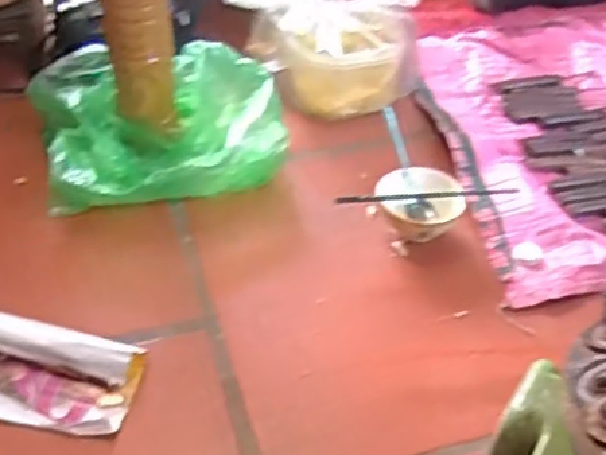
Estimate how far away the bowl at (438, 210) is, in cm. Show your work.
Edges: (378, 206), (466, 205)
Real span ≈ 11.4 cm
Apparent span = √((466 − 378)² + (206 − 205)²) = 88 px
Focal length ≈ 800 px
Distance from the camera = focal length × real span ÷ apparent span = 800 × 11.4 ÷ 88 = 103.6 cm
